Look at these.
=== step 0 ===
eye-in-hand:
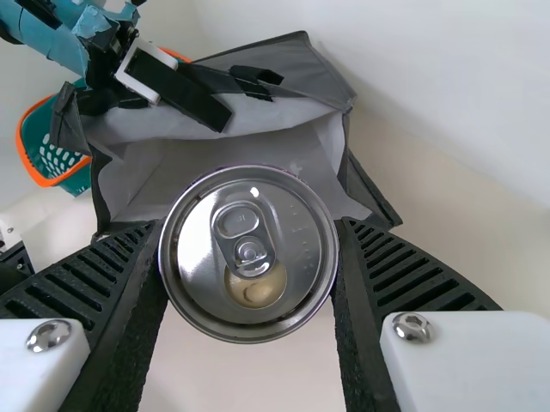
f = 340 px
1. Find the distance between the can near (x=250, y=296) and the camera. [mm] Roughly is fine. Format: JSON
{"value_mm": 101}
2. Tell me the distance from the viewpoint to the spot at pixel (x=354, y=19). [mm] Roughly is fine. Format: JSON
{"value_mm": 492}
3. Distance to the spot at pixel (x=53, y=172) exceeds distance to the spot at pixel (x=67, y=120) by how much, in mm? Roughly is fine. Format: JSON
{"value_mm": 356}
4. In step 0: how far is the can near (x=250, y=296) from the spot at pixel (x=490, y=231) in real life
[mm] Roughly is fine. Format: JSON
{"value_mm": 449}
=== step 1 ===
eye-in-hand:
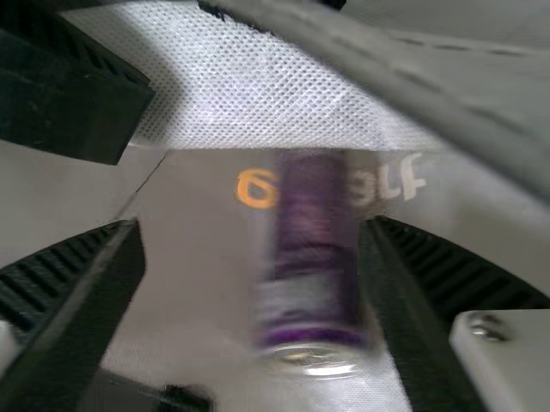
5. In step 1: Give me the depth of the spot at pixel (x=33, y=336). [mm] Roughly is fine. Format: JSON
{"value_mm": 67}
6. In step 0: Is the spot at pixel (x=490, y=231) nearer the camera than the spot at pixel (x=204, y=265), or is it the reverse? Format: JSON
{"value": "spot at pixel (x=204, y=265)"}
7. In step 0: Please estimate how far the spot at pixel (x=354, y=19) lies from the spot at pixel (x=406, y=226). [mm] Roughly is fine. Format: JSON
{"value_mm": 311}
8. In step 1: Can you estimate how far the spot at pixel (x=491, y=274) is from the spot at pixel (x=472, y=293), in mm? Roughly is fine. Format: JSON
{"value_mm": 10}
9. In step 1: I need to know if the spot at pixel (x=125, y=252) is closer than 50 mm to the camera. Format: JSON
{"value": false}
